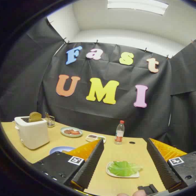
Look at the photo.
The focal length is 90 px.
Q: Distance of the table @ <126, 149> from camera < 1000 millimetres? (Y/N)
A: Y.
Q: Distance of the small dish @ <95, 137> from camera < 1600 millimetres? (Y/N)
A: Y.
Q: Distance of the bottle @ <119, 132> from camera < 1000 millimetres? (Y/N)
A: Y.
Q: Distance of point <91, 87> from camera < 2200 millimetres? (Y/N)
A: Y.
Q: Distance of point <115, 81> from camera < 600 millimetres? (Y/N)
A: N.
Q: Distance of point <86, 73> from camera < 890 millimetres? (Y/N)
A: N.
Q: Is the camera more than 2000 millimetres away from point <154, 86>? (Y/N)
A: N.
